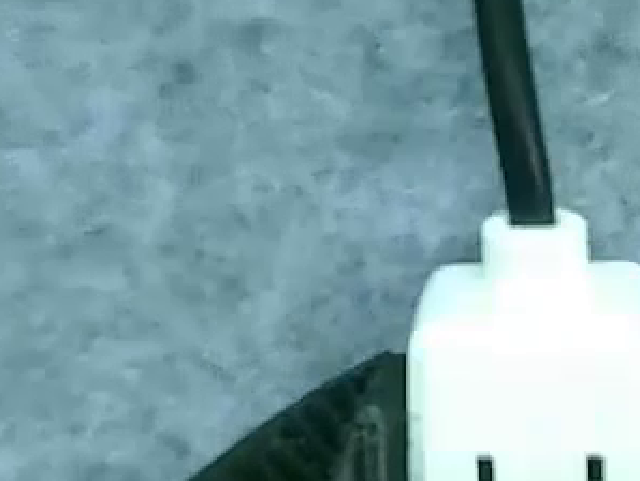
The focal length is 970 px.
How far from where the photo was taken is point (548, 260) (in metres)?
0.108

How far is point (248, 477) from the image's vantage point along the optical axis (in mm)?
106

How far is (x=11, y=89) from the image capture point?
142mm

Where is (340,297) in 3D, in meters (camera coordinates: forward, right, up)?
(0.140, 0.003, -0.008)

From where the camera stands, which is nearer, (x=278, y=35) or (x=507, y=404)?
(x=507, y=404)

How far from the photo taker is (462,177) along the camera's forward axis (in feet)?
0.425

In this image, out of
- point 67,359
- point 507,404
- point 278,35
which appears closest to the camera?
point 507,404

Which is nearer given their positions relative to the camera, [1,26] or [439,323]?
[439,323]

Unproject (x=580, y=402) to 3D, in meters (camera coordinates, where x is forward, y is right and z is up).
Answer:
(0.104, 0.028, -0.018)

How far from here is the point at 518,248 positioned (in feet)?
0.356

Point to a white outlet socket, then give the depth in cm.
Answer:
(542,471), 10.6 cm

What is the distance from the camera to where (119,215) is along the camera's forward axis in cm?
14.4

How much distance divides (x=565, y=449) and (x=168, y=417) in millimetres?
69

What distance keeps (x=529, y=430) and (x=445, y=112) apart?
44mm

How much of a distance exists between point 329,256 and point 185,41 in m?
0.035

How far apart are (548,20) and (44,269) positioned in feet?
0.266

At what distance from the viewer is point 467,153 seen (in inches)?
5.05

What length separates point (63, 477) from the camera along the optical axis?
162 mm
